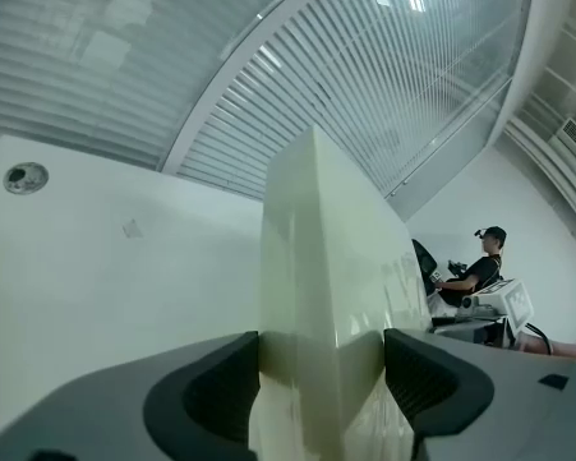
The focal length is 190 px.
Input: Assess if the spot at (363,170) is at a larger distance from the camera than the spot seen at (326,335). Write 1 for yes and 0 for no.
Output: 1
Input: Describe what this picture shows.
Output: A gripper with dark fingertips holds a pale, glossy object above a white surface, with slatted blinds behind and a person in a black cap and dark top off to the right.
Input: Estimate the camera's range to the spot at (327,264). Report lengths in mm. Number only.
Output: 80
Input: depth of the spot at (443,210) relative to the spot at (442,156), how much more
Report lengths in mm. Number only.
Output: 619
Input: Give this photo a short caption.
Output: Gripper holding a glossy pale object
Input: depth of the spot at (314,197)
Report lengths in mm. Number only.
Output: 99
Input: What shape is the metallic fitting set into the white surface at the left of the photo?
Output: The metallic fitting is round.
